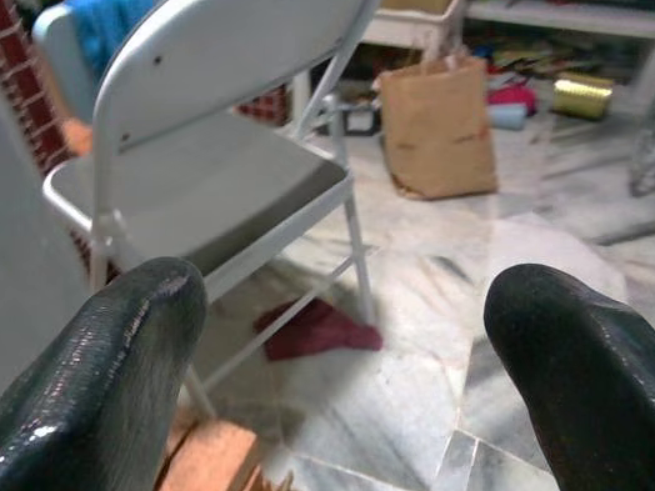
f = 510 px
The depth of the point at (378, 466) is 86.1 cm.
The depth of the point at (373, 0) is 65.9 cm.
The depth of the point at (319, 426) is 91.3 cm.
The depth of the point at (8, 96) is 76.1 cm.
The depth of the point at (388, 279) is 119.0 cm.
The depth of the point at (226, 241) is 70.3 cm.
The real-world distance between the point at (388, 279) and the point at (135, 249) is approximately 65.7 cm.
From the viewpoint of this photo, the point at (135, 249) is 67.0 cm away.
